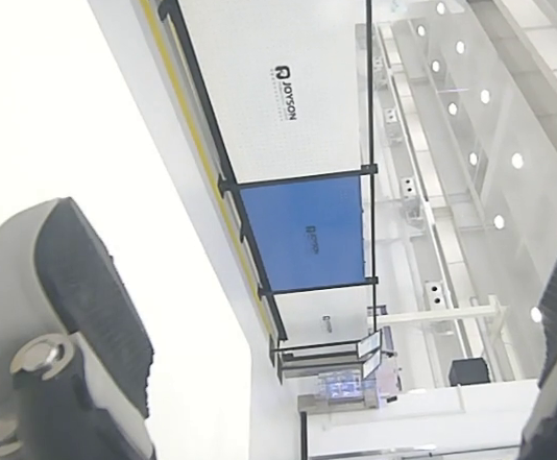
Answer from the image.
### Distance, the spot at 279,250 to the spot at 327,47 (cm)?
180.7 centimetres.

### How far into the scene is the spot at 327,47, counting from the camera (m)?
2.408 metres.

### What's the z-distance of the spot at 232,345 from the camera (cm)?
87.3 centimetres.

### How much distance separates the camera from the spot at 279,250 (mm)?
3804 millimetres.

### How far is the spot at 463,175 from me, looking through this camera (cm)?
641.0 centimetres.

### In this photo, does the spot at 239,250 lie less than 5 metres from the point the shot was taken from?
Yes.

